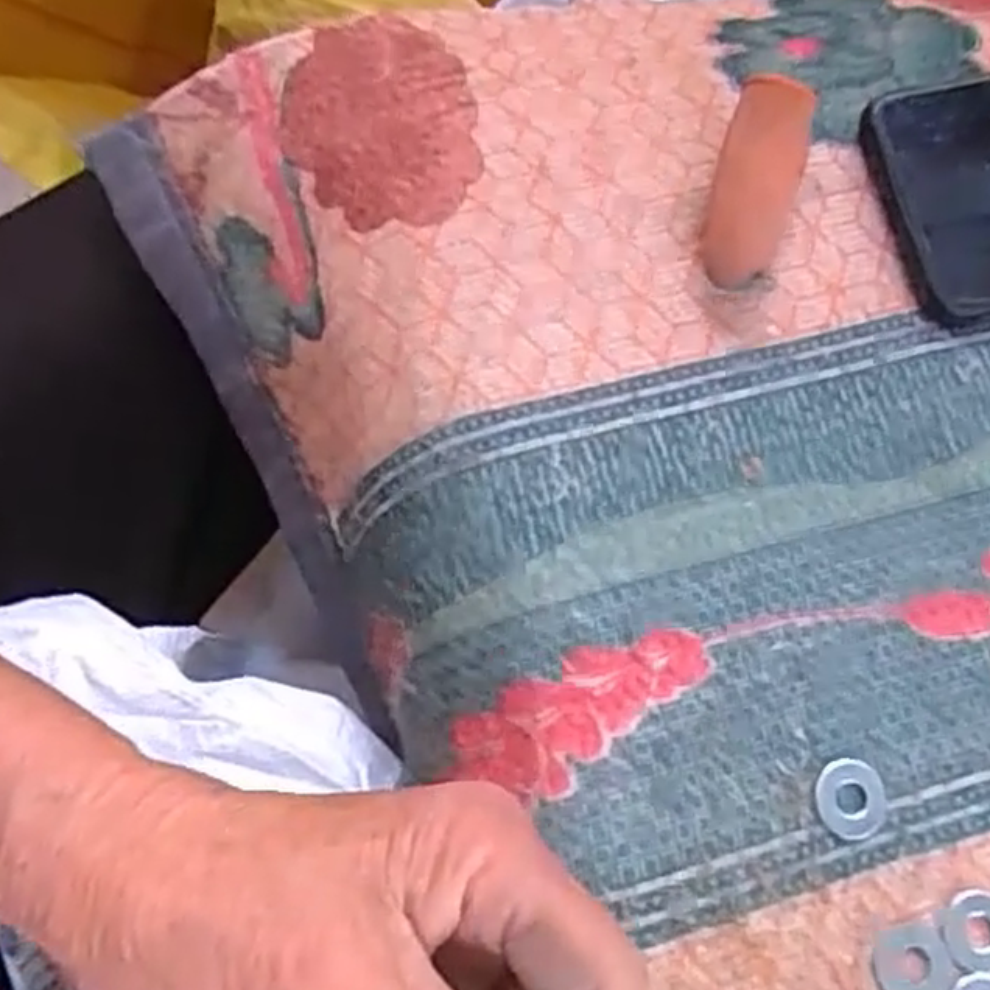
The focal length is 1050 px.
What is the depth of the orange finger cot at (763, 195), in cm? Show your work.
Endpoints: (783, 75), (726, 291)
Real size ≈ 6.6 cm
Size in pixels = √((783 − 726)² + (291 − 75)²) = 223 px
Distance from the camera = focal length × real size / size in pixels = 1050 × 6.6 / 223 = 31.1 cm
